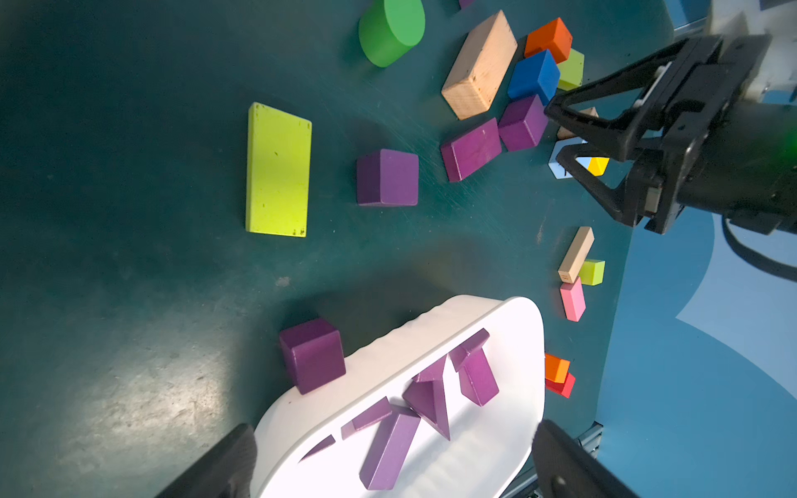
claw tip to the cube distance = 78 mm
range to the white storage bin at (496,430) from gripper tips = 234 mm
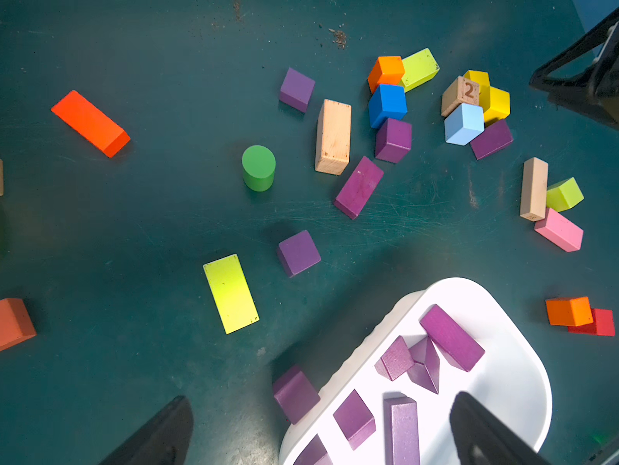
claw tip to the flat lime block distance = 152 mm
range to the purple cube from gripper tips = 134 mm
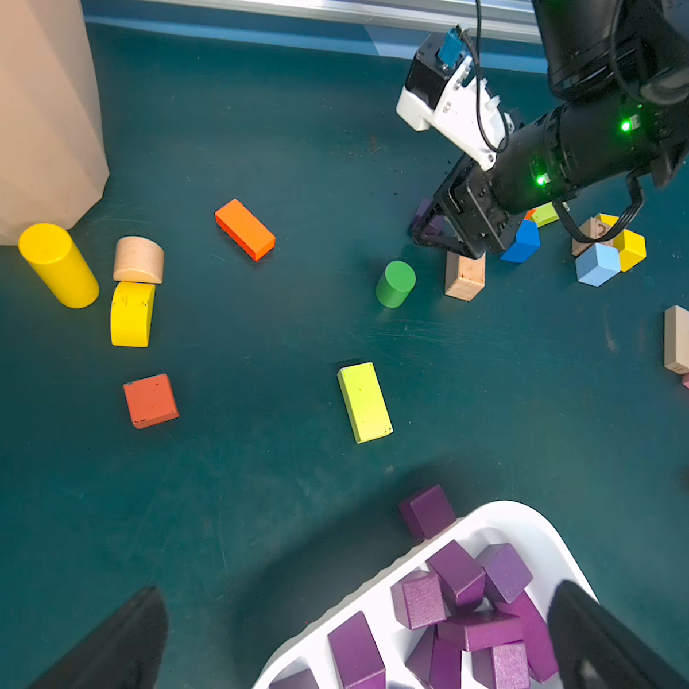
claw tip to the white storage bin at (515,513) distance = 217 mm
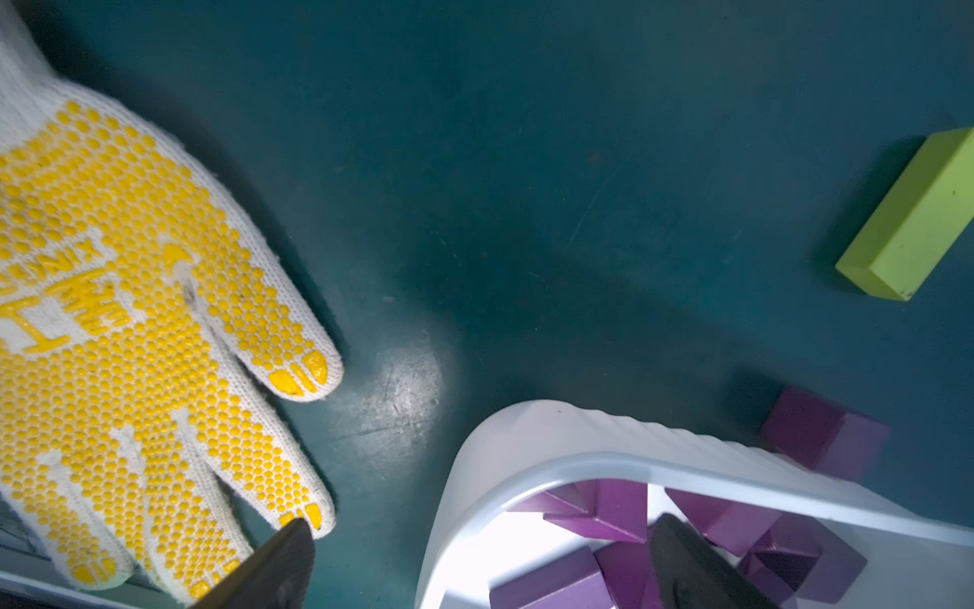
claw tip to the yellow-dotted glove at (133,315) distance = 143 mm
